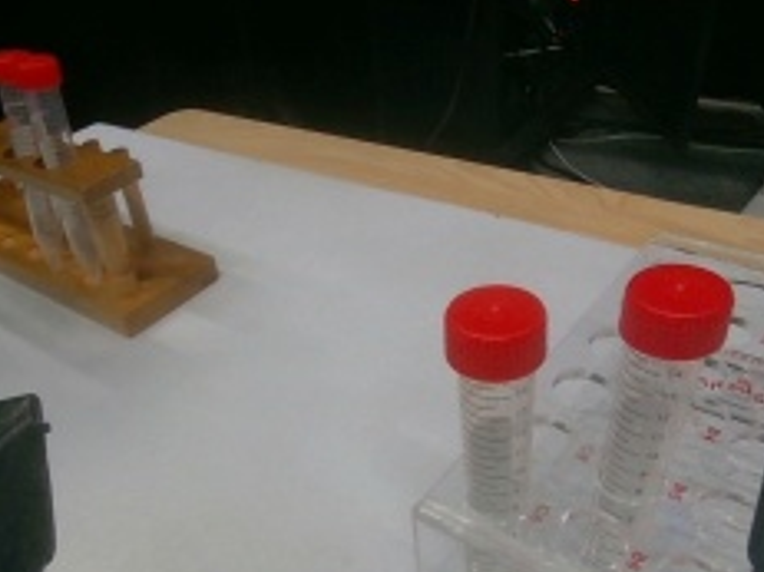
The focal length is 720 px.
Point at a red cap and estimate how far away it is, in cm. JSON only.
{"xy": [494, 315], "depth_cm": 14.6}
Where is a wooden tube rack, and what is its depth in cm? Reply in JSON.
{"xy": [160, 272], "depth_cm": 39.9}
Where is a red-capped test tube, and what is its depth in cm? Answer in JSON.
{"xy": [679, 299], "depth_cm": 14.3}
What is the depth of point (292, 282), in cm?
40.2
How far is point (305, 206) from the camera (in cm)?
46.9
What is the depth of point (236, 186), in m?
0.505
